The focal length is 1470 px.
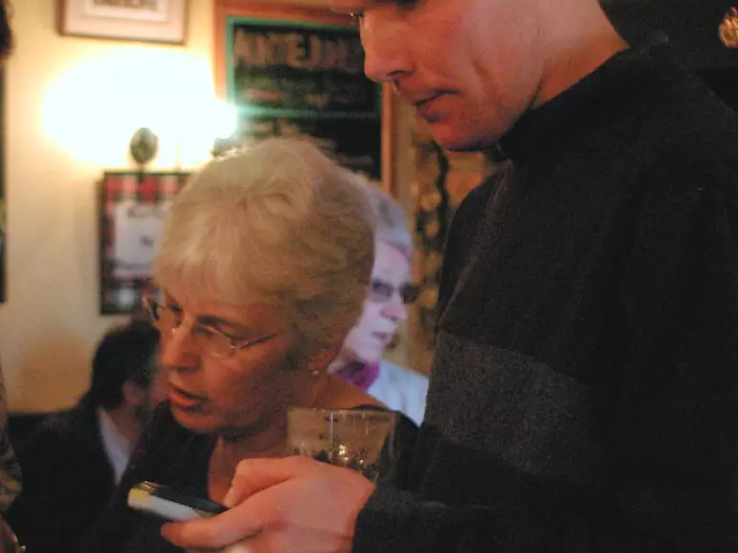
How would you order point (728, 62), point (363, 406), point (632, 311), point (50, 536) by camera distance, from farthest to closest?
point (728, 62), point (50, 536), point (363, 406), point (632, 311)

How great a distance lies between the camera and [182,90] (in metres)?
5.94

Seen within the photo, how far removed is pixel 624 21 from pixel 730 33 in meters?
0.34

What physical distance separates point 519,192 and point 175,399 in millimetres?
808

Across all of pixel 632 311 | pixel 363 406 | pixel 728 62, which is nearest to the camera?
pixel 632 311

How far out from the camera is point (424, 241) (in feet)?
21.0

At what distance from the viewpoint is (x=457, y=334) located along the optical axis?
1.41 meters

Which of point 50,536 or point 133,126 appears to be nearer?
point 50,536

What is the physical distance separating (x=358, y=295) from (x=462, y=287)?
0.63 m

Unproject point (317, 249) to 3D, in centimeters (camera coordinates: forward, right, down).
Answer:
(201, -7, -4)

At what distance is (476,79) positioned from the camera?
133 centimetres

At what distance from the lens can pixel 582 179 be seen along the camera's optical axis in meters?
1.29

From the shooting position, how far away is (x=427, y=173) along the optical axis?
6.44 meters

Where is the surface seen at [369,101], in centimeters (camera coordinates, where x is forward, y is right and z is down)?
(650, 0, -77)

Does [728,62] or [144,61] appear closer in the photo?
[728,62]

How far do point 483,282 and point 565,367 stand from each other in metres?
0.17

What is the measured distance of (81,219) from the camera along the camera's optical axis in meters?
5.63

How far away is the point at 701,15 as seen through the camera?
4.73 metres

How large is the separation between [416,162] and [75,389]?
6.13ft

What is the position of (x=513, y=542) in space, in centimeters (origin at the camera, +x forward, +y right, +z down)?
(118, 11, 21)

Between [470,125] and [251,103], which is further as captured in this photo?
[251,103]

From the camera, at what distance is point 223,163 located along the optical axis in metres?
2.08

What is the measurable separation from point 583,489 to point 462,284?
0.94ft
